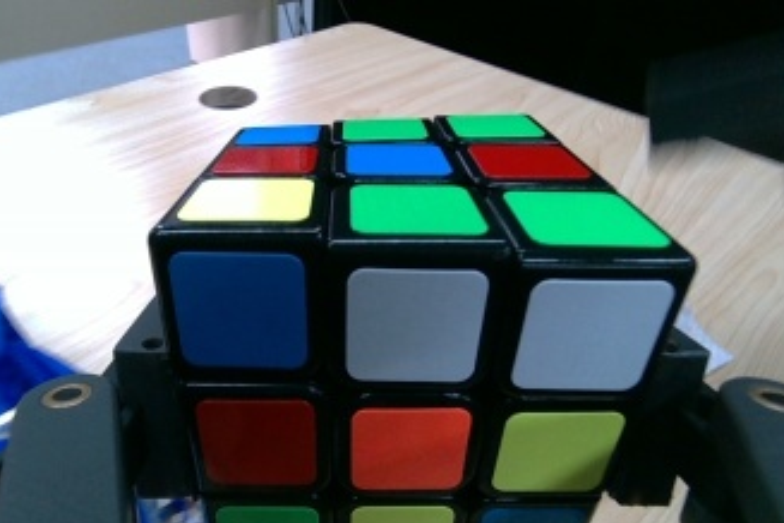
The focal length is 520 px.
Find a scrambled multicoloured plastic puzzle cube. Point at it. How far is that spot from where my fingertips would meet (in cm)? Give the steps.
Where the fingertips would meet: at (374, 297), depth: about 11.2 cm
Scrambled multicoloured plastic puzzle cube: at (423, 286), depth: about 6.1 cm
Forward = object depth - fingertip depth = 6.1 - 11.2 = -5.1 cm
Right of the fingertips: about 0.1 cm
Down from the fingertips: about -0.2 cm
Total distance = sqrt(forward^2 + right^2 + down^2) = sqrt((-5.1)^2 + 0.1^2 + (-0.2)^2) = 5.1 cm
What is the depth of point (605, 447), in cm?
7.2
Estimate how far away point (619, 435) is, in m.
0.071
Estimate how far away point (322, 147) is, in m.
0.086
